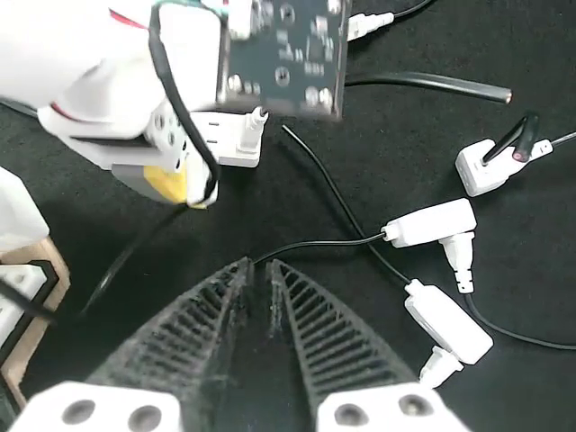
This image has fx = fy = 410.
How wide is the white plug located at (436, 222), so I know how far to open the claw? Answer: 0.021 m
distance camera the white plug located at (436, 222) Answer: 0.262 m
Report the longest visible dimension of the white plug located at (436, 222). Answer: 0.058 m
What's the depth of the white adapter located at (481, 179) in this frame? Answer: 0.275 m
